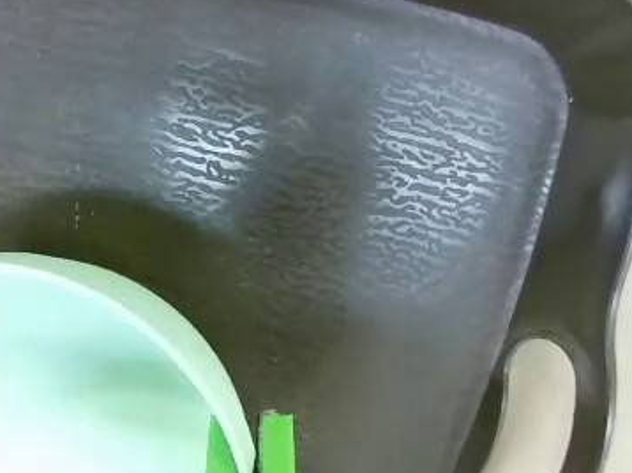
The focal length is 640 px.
measured distance the spot at pixel [413, 110] to the mint green bowl at [23, 413] (m) = 0.137
measured distance the spot at pixel [398, 145] to the spot at pixel [318, 105] (m) = 0.024
measured distance the spot at pixel [396, 274] to the spot at pixel [18, 345] (m) = 0.106
